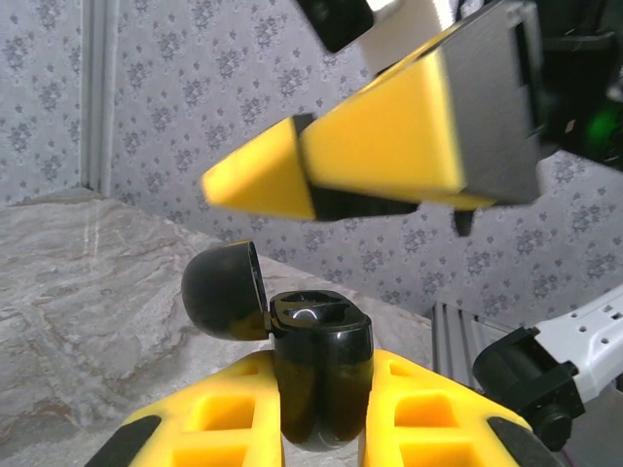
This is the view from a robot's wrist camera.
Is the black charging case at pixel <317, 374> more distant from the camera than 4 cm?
Yes
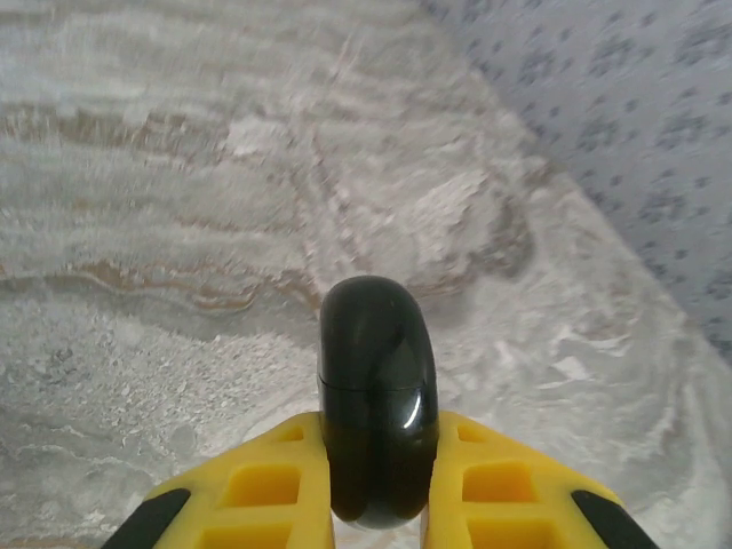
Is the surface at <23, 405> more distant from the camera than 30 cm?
No
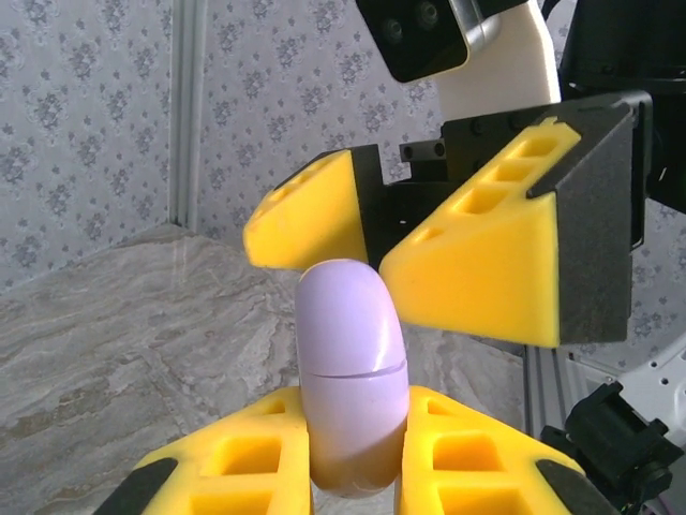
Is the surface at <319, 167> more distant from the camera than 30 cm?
No
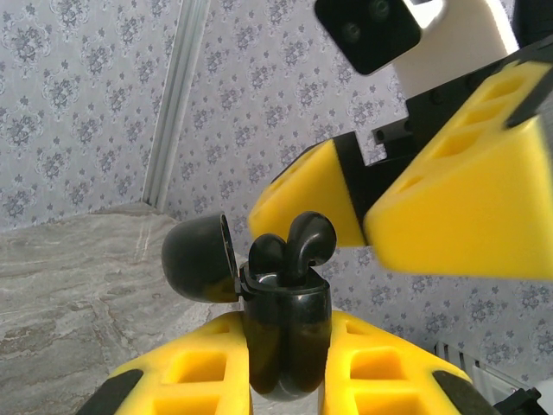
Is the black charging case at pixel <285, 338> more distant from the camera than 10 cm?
No
